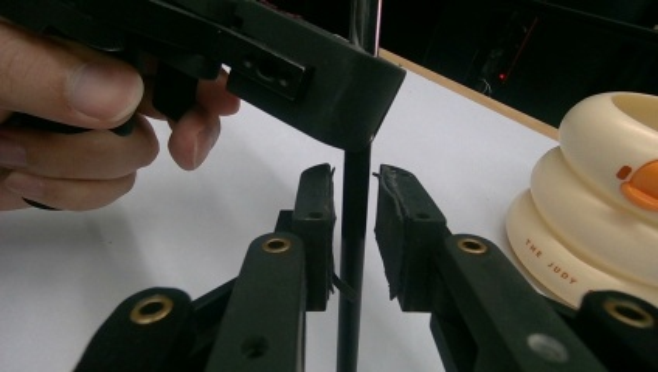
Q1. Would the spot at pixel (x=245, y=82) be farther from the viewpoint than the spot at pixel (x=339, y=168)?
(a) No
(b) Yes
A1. a

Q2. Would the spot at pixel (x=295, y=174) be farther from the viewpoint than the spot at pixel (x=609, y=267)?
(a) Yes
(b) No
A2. a

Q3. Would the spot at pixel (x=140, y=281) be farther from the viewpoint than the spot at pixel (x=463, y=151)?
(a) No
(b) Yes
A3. a

